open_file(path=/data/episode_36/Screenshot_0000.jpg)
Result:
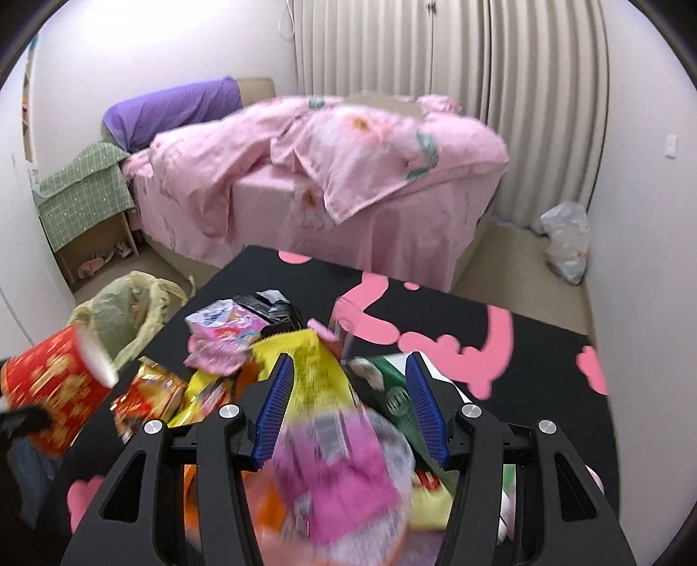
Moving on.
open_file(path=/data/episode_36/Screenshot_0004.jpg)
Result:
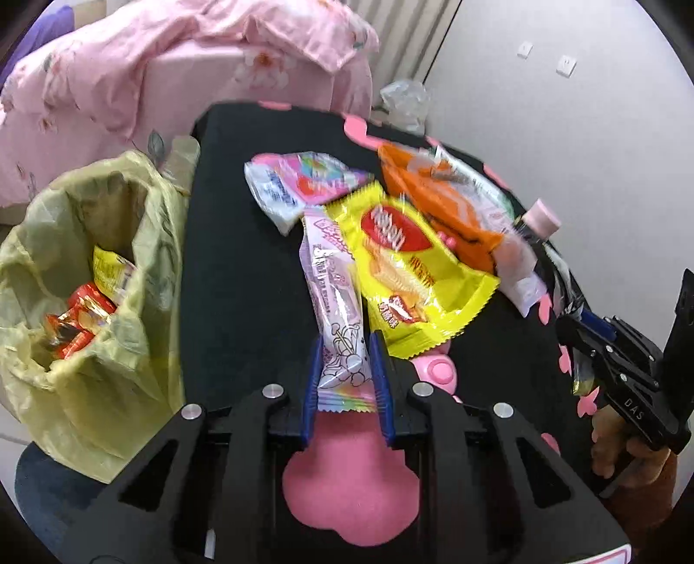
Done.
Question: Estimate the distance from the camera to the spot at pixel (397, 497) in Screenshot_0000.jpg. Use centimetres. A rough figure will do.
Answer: 12 cm.

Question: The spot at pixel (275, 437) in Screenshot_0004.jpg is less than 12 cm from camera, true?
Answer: Yes.

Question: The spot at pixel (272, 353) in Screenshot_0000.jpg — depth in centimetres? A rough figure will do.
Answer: 16 cm.

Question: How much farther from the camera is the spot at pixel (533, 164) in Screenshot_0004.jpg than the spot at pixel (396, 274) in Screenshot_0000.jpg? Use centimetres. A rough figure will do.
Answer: 34 cm.

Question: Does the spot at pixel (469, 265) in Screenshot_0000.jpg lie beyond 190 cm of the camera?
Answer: No.

